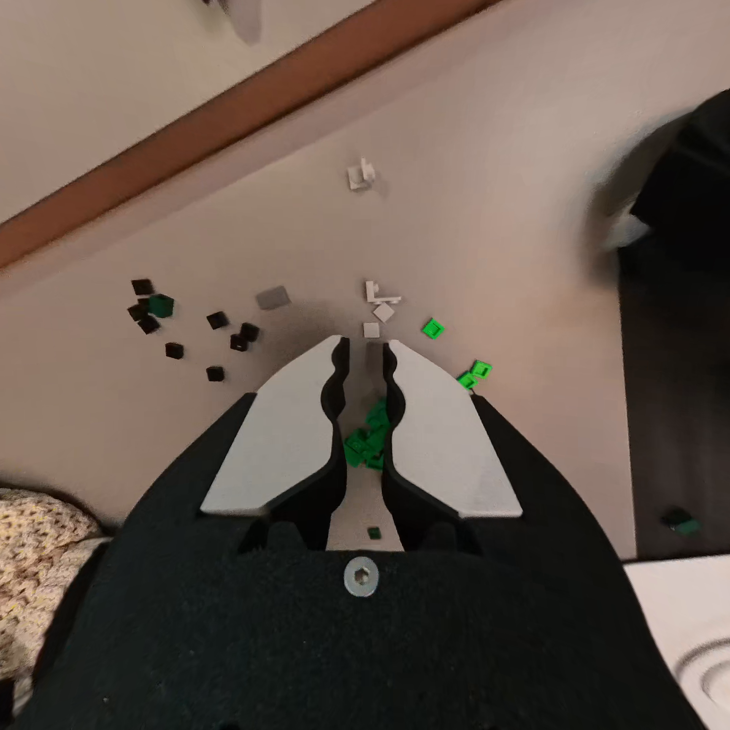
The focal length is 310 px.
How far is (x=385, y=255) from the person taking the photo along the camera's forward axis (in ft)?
0.48

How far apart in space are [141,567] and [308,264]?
0.13 meters

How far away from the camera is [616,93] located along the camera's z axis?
0.11 meters

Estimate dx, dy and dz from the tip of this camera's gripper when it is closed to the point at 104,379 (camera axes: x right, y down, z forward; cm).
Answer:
(-17.2, 1.9, 5.8)

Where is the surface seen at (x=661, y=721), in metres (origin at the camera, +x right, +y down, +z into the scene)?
(0.038, 0.045, 0.039)

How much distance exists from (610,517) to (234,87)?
27.6 cm

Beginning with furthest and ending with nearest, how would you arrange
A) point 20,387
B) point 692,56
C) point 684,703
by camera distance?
point 20,387 > point 692,56 > point 684,703

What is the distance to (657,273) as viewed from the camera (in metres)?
0.13

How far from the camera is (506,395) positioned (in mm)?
163

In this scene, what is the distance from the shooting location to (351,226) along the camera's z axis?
0.14 m

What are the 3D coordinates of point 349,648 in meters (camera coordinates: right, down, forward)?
(-0.002, 0.039, 0.042)

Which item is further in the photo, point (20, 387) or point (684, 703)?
point (20, 387)

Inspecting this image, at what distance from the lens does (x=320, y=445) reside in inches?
3.04

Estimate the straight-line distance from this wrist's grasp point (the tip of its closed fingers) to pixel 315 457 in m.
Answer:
0.08

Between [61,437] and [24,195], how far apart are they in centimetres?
17.9

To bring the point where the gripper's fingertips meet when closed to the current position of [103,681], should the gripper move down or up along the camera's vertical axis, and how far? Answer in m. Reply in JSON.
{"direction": "down", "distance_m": 0.050}

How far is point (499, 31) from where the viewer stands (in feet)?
0.37

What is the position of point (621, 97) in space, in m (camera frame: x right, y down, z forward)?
(0.095, -0.099, 0.113)

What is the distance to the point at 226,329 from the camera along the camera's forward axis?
174 mm

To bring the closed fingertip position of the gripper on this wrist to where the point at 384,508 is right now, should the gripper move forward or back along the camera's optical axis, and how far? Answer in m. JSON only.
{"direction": "forward", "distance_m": 0.063}

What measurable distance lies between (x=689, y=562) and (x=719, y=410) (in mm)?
99

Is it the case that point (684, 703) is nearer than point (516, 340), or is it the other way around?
point (684, 703)

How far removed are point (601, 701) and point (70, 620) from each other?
11.88 inches

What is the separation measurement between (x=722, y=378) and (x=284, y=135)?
0.750 ft

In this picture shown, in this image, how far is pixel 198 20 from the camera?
10.1 centimetres

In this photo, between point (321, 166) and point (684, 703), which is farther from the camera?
point (321, 166)

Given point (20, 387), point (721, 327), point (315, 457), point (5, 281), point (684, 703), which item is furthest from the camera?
point (20, 387)
